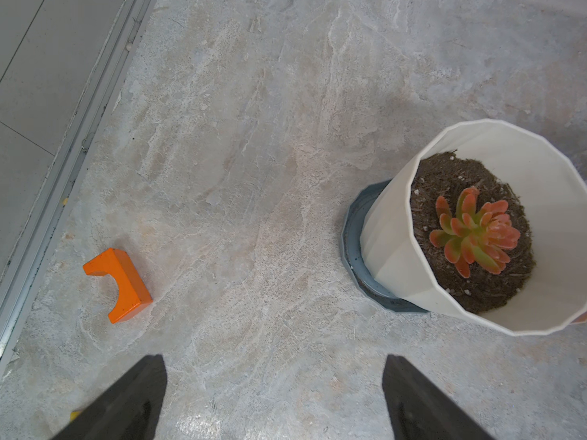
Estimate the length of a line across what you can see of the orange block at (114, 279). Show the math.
True span ≈ 6.5 cm
Edge pixels: (100, 254), (134, 315)
Span in pixels = √((134 - 100)² + (315 - 254)²) = 70 px
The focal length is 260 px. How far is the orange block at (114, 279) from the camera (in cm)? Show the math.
Depth = focal length · true span / span in pixels = 260 · 6.5 / 70 = 24.1 cm
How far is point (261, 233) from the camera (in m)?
0.293
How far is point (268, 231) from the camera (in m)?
0.294
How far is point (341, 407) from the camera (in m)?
0.260
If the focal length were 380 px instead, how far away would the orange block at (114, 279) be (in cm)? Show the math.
Depth = focal length · true span / span in pixels = 380 · 6.5 / 70 = 35.3 cm
